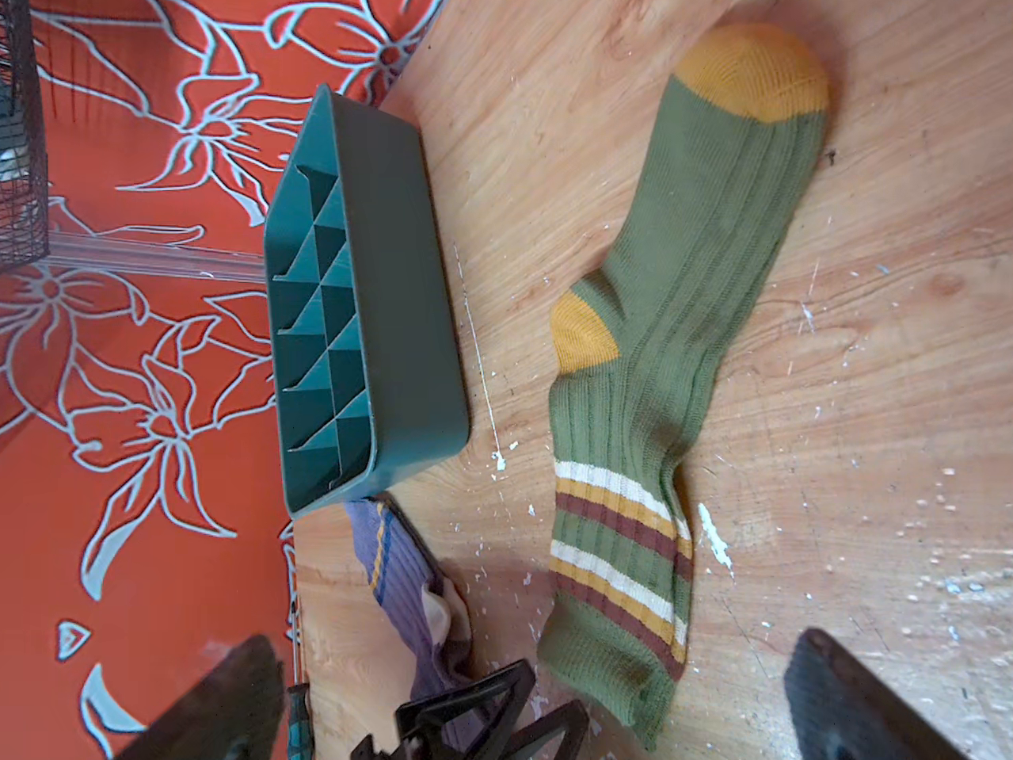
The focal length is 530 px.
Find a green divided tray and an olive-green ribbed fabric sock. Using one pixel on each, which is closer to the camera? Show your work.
Green divided tray: at (373, 411), depth ≈ 35.5 cm
Olive-green ribbed fabric sock: at (647, 322), depth ≈ 26.8 cm
Compare the depths: 26.8 < 35.5
Closer to the camera: olive-green ribbed fabric sock
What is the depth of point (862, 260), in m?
0.201
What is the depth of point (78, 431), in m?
0.718
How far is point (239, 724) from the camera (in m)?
0.081
